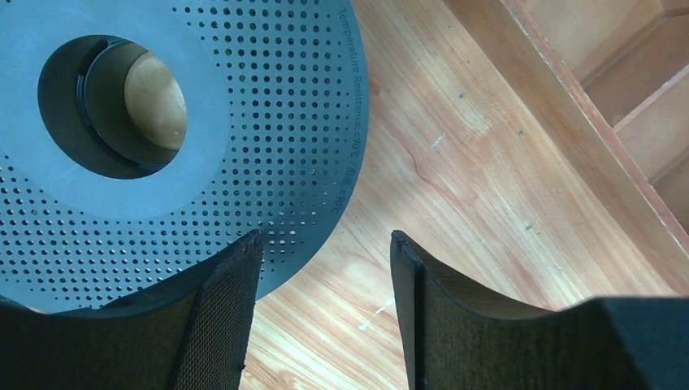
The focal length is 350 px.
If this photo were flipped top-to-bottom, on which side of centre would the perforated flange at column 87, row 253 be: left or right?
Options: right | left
left
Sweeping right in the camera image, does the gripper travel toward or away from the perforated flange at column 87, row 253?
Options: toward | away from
away from
